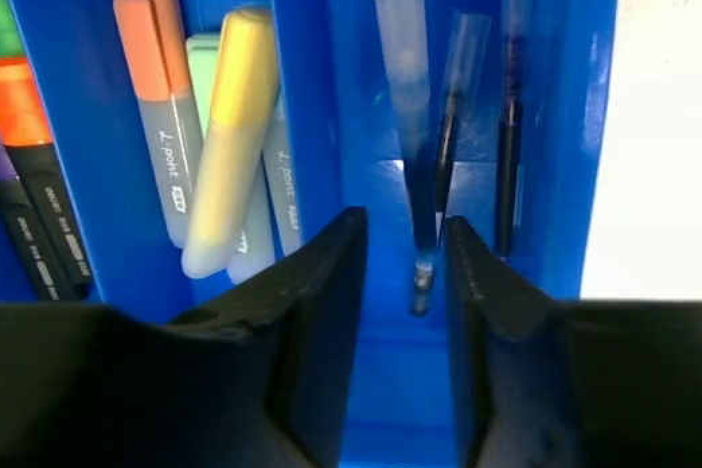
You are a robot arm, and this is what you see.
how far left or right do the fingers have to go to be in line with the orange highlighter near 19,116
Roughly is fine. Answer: Best guess: 15 centimeters to the left.
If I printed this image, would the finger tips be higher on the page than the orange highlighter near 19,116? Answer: No.
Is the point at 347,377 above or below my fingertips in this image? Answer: The point at 347,377 appears below the fingertips in the image.
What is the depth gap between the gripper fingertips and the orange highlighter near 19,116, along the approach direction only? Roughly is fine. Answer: Around 6 centimeters to go.
